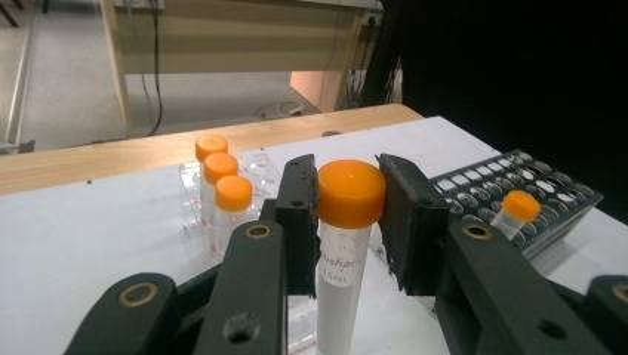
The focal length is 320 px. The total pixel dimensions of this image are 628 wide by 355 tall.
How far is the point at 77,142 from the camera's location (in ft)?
4.727

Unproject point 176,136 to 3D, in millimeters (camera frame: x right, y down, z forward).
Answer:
(-196, -59, 461)

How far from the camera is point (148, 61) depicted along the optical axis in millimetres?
1331

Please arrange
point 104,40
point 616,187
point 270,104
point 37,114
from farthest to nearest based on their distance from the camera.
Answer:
1. point 104,40
2. point 270,104
3. point 37,114
4. point 616,187

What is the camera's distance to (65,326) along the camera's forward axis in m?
0.219

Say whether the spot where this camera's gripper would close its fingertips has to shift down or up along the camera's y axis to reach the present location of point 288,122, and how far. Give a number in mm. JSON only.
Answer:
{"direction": "up", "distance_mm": 98}

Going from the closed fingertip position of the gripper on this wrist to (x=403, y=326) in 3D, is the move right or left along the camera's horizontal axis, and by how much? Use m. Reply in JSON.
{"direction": "right", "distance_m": 0.065}

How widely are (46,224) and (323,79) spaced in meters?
1.868

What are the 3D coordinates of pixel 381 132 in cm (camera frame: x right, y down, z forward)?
(11.4, -7.6, 54.3)

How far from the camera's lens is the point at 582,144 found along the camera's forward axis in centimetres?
94.2

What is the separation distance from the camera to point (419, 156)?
501mm

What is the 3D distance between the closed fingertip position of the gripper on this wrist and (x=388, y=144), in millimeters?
420

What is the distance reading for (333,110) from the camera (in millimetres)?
1977

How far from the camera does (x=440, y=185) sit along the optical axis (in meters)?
0.308

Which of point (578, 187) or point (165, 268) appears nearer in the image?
point (165, 268)

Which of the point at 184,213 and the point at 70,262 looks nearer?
the point at 70,262

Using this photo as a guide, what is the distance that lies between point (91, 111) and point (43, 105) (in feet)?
0.726

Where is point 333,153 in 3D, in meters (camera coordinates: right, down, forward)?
(0.029, -0.035, 0.462)

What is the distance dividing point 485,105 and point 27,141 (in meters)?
1.889

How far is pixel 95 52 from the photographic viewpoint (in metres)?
2.290

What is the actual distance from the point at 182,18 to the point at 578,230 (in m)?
1.440

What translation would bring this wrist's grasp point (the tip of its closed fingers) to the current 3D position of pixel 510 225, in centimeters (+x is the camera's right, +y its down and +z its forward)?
(12.6, 3.1, 11.0)

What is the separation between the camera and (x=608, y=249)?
0.398 metres

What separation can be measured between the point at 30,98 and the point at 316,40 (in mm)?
1512

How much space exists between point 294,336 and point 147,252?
154 mm

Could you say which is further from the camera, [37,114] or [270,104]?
[270,104]

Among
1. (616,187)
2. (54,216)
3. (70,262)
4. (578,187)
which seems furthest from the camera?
(616,187)
